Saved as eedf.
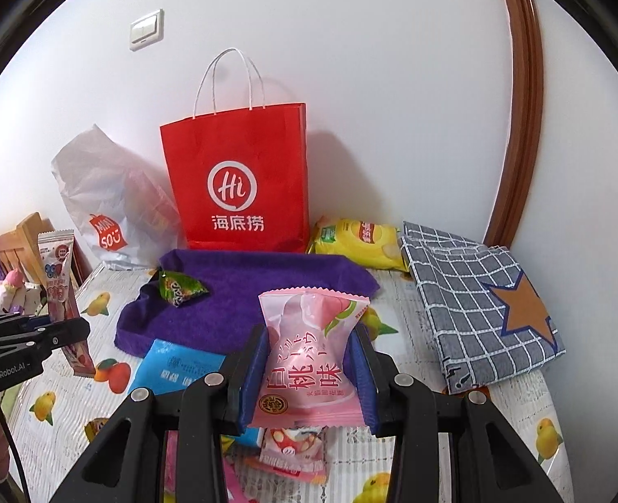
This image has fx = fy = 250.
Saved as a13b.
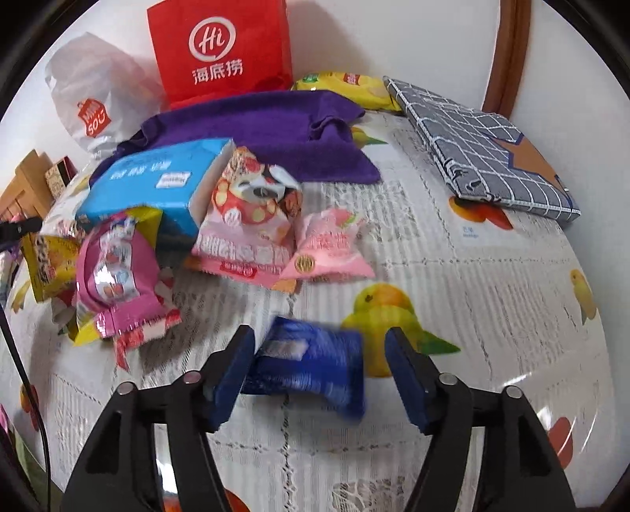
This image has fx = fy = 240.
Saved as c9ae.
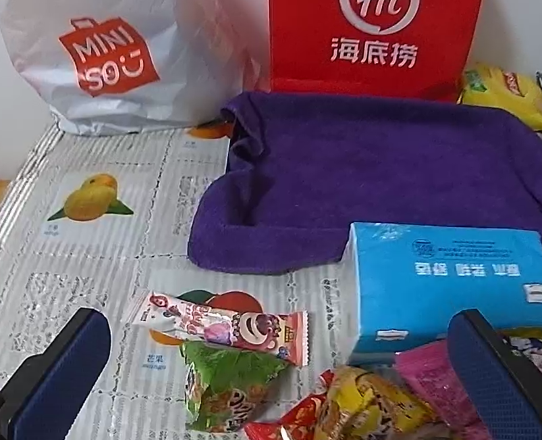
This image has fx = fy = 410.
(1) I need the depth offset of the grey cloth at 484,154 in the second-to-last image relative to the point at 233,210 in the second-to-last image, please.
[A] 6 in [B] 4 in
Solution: B
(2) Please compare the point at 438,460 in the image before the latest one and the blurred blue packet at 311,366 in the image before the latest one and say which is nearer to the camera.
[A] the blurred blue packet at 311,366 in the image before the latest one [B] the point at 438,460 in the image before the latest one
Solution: B
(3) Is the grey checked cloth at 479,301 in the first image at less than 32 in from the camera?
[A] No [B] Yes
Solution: B
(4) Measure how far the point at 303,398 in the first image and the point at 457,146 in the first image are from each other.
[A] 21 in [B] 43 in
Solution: A
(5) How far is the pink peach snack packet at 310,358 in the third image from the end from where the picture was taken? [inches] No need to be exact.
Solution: 4 in.
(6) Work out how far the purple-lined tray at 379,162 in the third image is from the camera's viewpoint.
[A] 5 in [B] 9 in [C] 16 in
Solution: C
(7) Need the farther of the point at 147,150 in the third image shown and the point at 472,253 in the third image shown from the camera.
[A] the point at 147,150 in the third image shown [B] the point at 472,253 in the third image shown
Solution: A
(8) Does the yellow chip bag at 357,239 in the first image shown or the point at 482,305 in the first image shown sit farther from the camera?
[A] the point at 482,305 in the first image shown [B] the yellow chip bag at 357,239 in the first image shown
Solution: B
